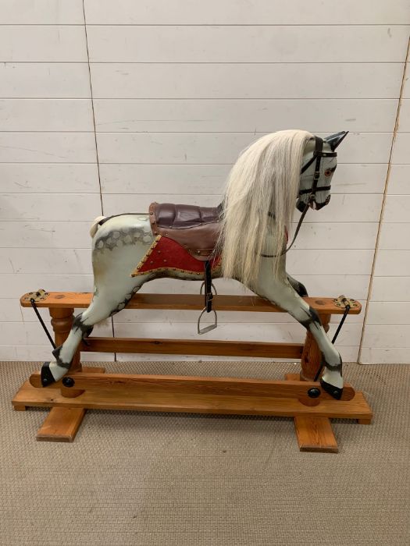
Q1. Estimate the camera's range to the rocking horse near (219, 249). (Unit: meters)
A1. 1.77m

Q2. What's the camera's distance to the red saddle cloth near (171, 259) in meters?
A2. 1.79m

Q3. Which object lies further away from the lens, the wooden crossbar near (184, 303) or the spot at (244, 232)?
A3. the wooden crossbar near (184, 303)

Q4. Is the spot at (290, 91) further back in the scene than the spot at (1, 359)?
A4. no

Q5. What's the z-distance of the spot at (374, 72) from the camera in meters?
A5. 1.99m

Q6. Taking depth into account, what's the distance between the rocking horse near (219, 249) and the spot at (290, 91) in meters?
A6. 0.74m

